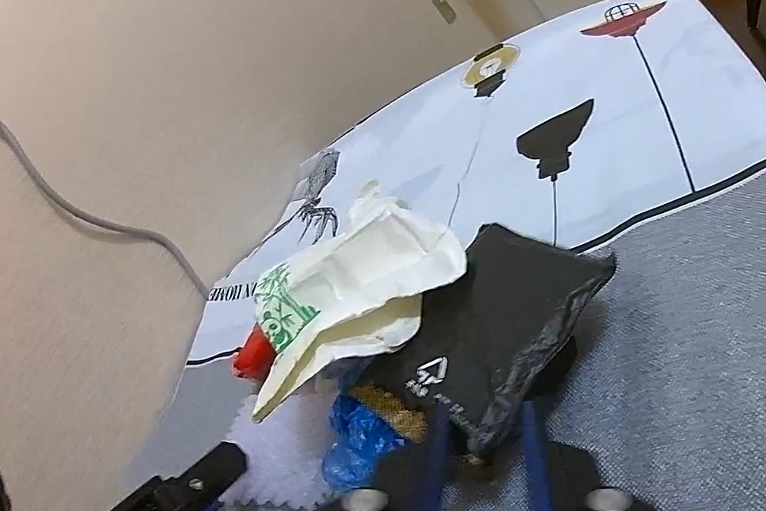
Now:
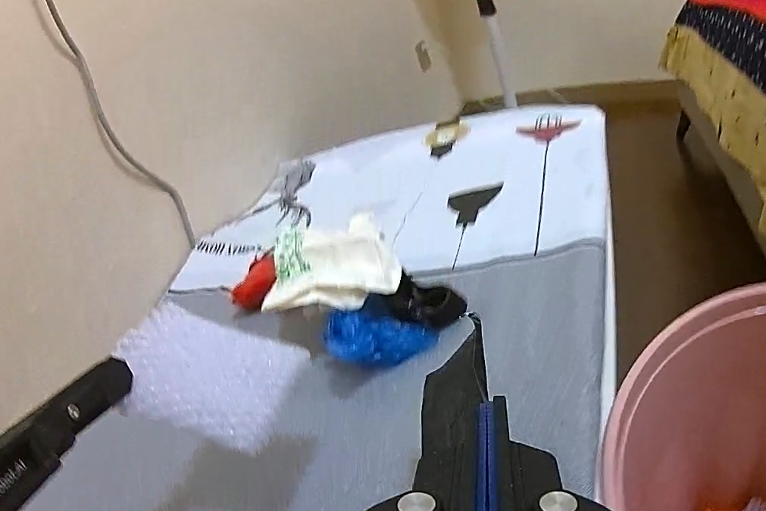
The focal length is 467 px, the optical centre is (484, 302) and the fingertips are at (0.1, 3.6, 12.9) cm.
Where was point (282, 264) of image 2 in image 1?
[269, 324]
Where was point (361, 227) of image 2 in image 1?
[368, 206]
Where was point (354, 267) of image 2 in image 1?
[379, 271]
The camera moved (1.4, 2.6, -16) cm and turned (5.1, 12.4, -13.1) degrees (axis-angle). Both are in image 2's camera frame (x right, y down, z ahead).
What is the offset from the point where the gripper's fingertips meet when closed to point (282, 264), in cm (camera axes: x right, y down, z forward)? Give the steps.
Same point in image 1: (269, 324)
Lens distortion: large, but it has little effect on this depth
Corrected for the turn = (269, 324) rotated by (-5.1, -12.4, 13.1) degrees = (126, 302)
Shift in x = 126 - 282 = -156 px
Pixels from centre = 126 - 484 = -358 px
Depth = (focal length · move right - pixels from centre · move ahead) / shift = (467 · 1.4 - (-358) · (-16)) / (-156) = (653.8 - 5728) / (-156) = -5074.2 / (-156) = 32.5 cm
Right of the camera ≈ -15.1 cm
Down from the camera ≈ -2.8 cm
From the fingertips = (right, down, depth) - fingertips = (-15.1, -2.8, 32.5) - (0.1, 3.6, 12.9) = (-15.2, -6.4, 19.6) cm
Between the fingers? no
